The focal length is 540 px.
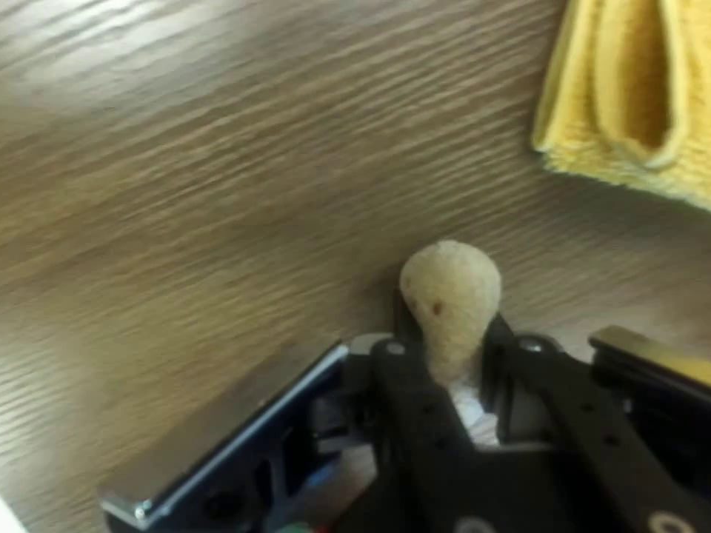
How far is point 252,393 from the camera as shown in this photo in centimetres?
10.9

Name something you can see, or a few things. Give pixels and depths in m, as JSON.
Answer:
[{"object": "brown plushie", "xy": [451, 285], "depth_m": 0.146}]

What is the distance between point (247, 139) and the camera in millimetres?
162

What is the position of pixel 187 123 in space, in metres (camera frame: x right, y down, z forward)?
(-0.049, -0.042, 0.158)

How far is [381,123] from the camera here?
0.542 ft

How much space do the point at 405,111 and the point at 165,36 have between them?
0.07 m

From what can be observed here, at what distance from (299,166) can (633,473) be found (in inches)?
4.72

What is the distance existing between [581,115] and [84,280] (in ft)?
0.52

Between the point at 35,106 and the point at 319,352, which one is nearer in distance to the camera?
the point at 319,352

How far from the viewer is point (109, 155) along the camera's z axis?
15.8 centimetres

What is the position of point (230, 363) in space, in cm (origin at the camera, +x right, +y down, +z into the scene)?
(-4.1, 3.2, 17.8)

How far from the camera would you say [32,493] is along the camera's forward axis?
181 mm

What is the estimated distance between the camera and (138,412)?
0.18 metres

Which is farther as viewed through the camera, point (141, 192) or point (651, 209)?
point (651, 209)

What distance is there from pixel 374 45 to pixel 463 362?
9.4 cm

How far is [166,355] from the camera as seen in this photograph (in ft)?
0.57

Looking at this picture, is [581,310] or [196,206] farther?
[581,310]

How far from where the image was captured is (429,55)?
0.16 meters
